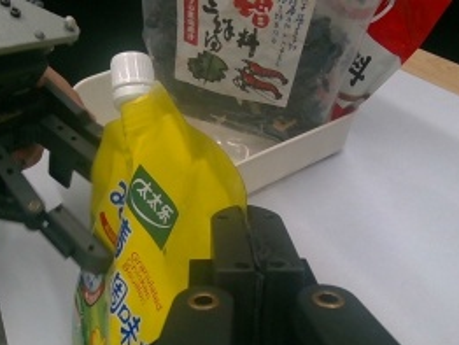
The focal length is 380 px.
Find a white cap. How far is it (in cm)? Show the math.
Location: (134, 74)
Endpoints: (113, 80), (153, 76)
Size in the image = √((153 − 113)² + (80 − 76)²) = 40 px
Real size ≈ 1.7 cm
Depth = focal length × real size ÷ size in the image = 380 × 1.7 ÷ 40 = 16.1 cm
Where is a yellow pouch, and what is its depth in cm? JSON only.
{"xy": [167, 179], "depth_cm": 13.1}
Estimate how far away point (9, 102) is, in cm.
21.6
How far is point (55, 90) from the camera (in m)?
0.24
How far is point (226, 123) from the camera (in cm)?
35.5
